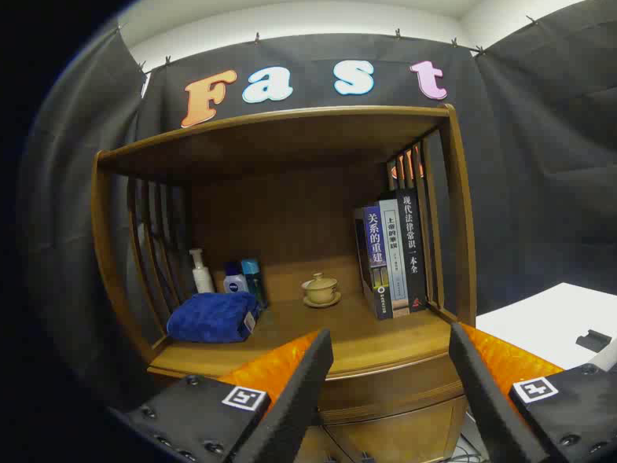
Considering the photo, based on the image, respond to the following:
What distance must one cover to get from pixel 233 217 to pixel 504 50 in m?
1.998

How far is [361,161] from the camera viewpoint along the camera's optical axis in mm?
678

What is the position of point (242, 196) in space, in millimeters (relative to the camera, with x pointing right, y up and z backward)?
(-207, 119, -768)

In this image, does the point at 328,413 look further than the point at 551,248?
No

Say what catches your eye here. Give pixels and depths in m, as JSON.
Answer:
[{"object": "blue towel", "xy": [214, 317], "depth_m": 0.497}, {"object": "lidded cup", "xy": [321, 290], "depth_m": 0.643}, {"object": "cabinet", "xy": [380, 414], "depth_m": 0.335}, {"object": "countertop", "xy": [380, 336], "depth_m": 0.437}]

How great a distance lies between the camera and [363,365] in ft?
1.143

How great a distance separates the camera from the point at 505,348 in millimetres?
82

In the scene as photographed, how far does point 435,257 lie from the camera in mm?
444

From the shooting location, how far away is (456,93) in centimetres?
118.1

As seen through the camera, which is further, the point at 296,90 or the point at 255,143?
the point at 296,90

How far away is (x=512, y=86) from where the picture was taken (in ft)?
3.201

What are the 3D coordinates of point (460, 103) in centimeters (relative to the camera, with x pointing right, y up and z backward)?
(85.5, 91.6, -117.7)

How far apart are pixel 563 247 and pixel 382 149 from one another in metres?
1.161

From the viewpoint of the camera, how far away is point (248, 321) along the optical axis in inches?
21.90

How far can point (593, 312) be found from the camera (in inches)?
14.11

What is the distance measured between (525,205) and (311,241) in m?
1.243

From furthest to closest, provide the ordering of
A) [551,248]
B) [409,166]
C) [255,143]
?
1. [551,248]
2. [409,166]
3. [255,143]

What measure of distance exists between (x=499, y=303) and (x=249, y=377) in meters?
1.577
